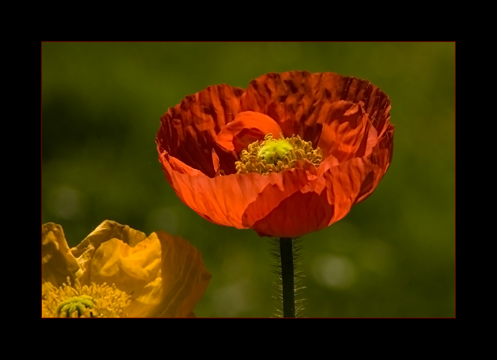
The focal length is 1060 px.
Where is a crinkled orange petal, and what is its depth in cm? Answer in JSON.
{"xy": [231, 192], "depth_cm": 32.1}
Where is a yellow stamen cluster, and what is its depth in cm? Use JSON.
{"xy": [84, 301], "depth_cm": 32.8}
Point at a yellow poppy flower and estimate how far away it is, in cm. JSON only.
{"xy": [120, 274], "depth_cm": 33.9}
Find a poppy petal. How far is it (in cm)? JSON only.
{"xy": [198, 125], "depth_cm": 37.0}
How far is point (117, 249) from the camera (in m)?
0.333
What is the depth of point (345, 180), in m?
0.324
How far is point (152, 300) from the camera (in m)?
0.335
